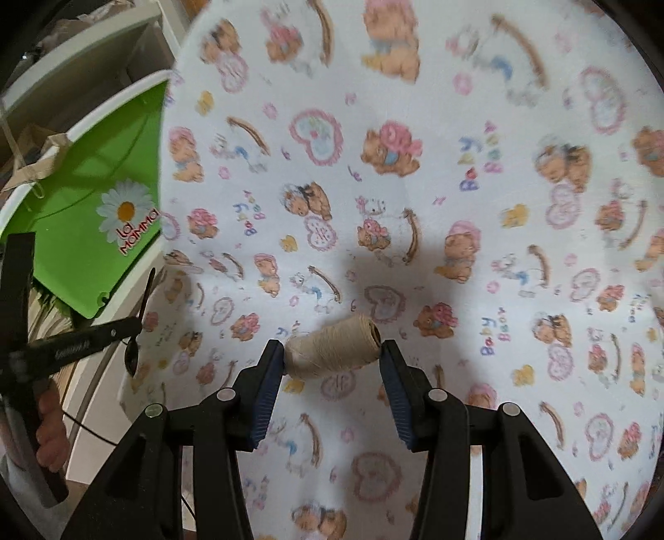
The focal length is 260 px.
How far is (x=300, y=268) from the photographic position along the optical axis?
0.21 meters

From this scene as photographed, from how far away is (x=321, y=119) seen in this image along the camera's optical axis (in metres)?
0.12

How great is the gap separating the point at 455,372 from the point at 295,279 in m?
0.15

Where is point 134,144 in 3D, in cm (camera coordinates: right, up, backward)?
(-33.3, 22.8, -28.7)

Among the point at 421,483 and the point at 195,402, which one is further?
the point at 195,402

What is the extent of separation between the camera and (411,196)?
5.26 inches

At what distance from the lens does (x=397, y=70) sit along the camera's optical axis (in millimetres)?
86

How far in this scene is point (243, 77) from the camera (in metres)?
0.11

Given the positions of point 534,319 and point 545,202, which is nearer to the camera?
point 545,202

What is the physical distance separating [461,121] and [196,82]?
169mm

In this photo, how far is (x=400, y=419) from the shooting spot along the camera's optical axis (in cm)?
7.4

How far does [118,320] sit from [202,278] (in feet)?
0.39

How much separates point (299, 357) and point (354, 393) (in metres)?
0.07

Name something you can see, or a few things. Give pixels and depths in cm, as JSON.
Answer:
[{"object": "teddy-bear cloth", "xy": [414, 187], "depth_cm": 12.9}]

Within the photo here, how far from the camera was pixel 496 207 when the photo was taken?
0.386 feet

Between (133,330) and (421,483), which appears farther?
(133,330)

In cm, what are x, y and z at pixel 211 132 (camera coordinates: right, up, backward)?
(-8.6, 10.5, -14.6)

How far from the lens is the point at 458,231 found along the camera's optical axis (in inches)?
5.44
